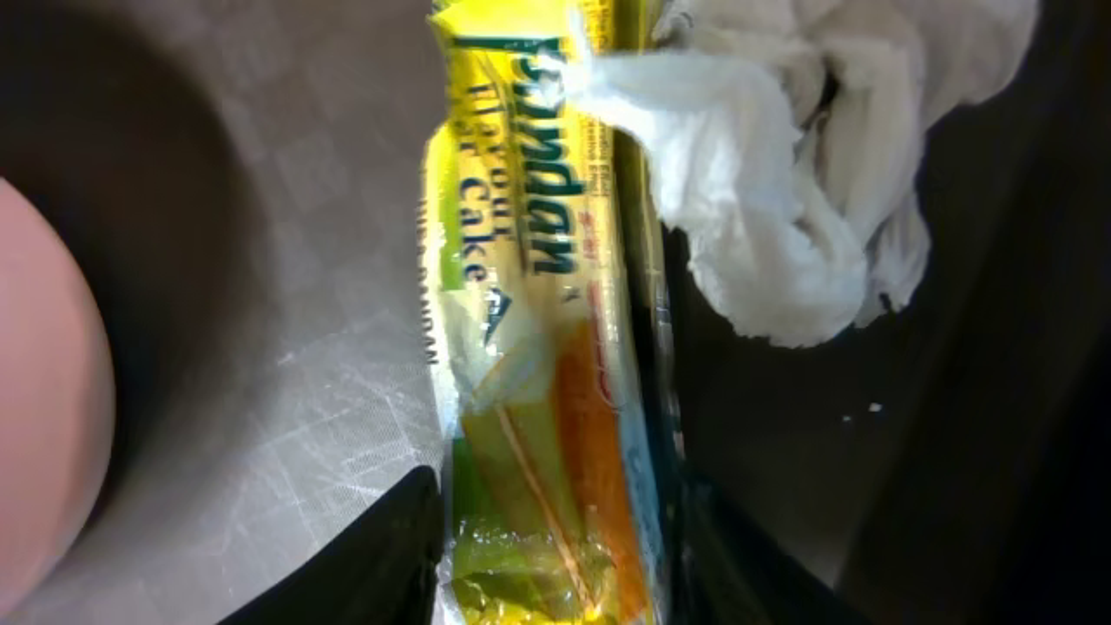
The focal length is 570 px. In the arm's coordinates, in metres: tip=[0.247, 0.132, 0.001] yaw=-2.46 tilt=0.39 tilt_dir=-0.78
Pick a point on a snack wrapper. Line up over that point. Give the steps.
Snack wrapper: pixel (558, 558)
Spot straight below the gripper: (549, 517)
Gap right in the image ≈ 0.001 m
Gap up in the image ≈ 0.000 m
Image right, in the arm's axes = (cos(yaw), sin(yaw)) = (cos(-2.46), sin(-2.46)) = (-0.777, -0.630)
Image up, in the arm's axes = (-sin(yaw), cos(yaw)) = (0.630, -0.777)
Move = gap right · image right + gap up · image up = 0.001 · (-0.777, -0.630) + 0.000 · (0.630, -0.777) = (-0.001, -0.001) m
Goal = tip + move = (0.247, 0.132) + (-0.001, -0.001) = (0.246, 0.131) m
Distance to move = √((-0.001)² + (-0.001)²) = 0.001 m
Lined up before moving (within 0.02 m)? 0.001 < 0.02, so yes
